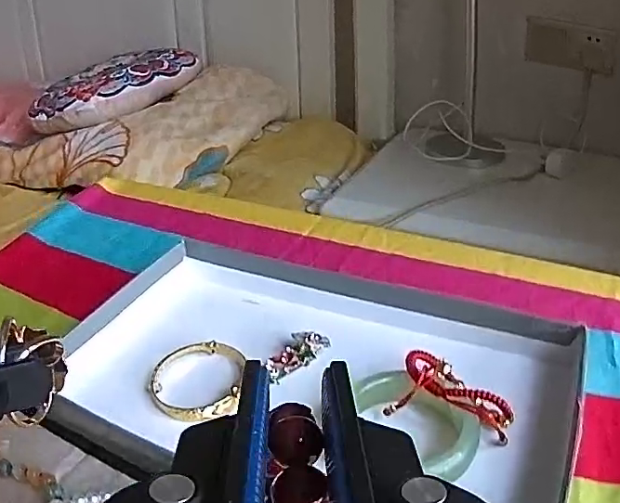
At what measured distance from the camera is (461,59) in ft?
3.481

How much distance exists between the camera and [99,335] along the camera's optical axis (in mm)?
355

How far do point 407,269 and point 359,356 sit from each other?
0.358 ft

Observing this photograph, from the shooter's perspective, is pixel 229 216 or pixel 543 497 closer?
pixel 543 497

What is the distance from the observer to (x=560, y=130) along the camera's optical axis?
40.58 inches

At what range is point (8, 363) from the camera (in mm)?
179

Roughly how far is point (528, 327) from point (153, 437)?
23.1 cm

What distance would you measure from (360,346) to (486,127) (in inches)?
33.95

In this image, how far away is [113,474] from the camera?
0.278 m

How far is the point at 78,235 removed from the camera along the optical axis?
509 millimetres

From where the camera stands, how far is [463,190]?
883 mm

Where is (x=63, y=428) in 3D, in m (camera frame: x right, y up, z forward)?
(-0.145, -0.105, 0.305)

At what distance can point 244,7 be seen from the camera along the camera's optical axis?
45.77 inches

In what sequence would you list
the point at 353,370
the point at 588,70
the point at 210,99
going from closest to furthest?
the point at 353,370 → the point at 588,70 → the point at 210,99

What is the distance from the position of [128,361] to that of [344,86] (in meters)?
0.936

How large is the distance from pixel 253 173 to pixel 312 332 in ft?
2.229

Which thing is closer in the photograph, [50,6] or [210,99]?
[210,99]

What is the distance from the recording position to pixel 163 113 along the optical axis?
1.020 meters

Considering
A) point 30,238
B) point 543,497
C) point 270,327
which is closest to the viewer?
point 543,497

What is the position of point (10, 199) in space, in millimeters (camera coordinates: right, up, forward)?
(-577, 100, 998)

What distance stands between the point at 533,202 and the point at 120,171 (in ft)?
2.199

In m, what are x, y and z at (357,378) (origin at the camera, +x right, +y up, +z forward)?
(0.028, -0.076, 0.336)

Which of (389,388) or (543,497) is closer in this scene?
(543,497)
